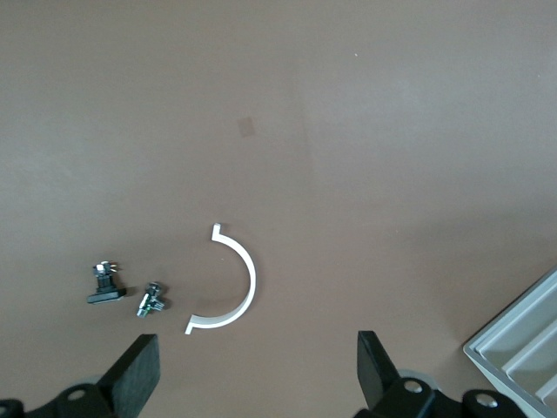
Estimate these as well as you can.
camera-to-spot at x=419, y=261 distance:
23.9in.
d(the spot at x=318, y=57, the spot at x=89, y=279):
20.9in.
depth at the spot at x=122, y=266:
22.3in.
